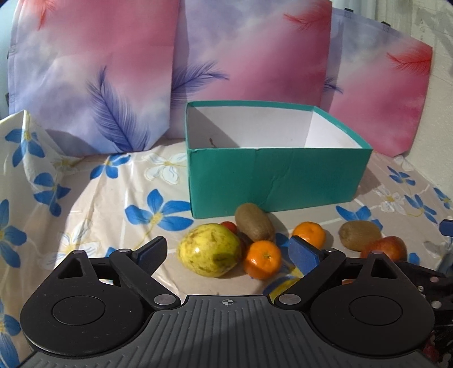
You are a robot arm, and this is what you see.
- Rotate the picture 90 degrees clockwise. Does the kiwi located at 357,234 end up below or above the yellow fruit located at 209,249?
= below
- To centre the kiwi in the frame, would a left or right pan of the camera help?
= right
